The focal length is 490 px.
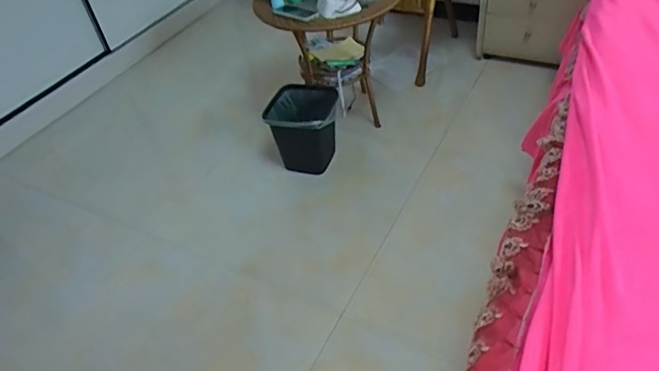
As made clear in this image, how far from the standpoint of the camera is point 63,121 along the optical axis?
241.6 centimetres

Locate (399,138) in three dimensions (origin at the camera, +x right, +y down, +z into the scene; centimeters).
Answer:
(29.4, -19.8, 206.6)

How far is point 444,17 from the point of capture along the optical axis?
95.92 inches

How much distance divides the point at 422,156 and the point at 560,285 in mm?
1185

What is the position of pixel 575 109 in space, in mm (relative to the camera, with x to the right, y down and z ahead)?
(600, -185, 1197)

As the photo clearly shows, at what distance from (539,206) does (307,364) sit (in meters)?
0.805

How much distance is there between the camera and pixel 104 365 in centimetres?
179.0

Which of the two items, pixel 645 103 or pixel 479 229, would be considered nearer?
pixel 645 103

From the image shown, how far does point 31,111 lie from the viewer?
7.461ft

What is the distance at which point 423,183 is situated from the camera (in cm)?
186.4

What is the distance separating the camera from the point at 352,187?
6.330ft

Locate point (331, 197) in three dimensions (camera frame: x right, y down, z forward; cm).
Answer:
(0.9, 4.6, 190.4)

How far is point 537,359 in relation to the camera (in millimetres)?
710

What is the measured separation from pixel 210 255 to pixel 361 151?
731 millimetres

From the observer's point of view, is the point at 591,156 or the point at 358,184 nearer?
the point at 591,156

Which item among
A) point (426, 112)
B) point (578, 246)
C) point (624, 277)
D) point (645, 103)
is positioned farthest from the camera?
point (426, 112)

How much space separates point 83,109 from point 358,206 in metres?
1.517

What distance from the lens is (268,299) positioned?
5.430ft

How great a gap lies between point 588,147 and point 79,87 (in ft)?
7.413

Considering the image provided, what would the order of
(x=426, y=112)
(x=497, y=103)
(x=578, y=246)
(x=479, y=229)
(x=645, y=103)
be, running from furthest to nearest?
(x=497, y=103) → (x=426, y=112) → (x=479, y=229) → (x=645, y=103) → (x=578, y=246)

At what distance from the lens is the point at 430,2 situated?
81.05 inches

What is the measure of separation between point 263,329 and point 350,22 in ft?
3.506

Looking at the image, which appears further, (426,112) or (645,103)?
(426,112)
